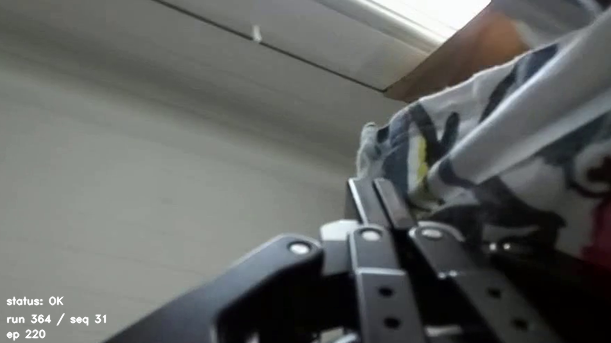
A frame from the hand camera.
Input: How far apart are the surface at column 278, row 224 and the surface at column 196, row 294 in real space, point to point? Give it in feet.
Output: 4.2 feet
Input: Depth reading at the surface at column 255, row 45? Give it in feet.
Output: 4.2 feet
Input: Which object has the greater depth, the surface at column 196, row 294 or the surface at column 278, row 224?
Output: the surface at column 278, row 224
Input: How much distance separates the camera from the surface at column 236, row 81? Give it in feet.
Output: 4.5 feet
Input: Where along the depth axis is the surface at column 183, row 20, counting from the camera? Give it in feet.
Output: 3.9 feet
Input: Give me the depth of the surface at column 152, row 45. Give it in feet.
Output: 4.1 feet
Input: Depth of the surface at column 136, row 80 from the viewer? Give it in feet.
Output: 4.2 feet
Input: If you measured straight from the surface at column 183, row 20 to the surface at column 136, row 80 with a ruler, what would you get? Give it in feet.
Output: 0.7 feet
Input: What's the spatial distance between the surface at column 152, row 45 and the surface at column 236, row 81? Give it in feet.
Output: 0.8 feet
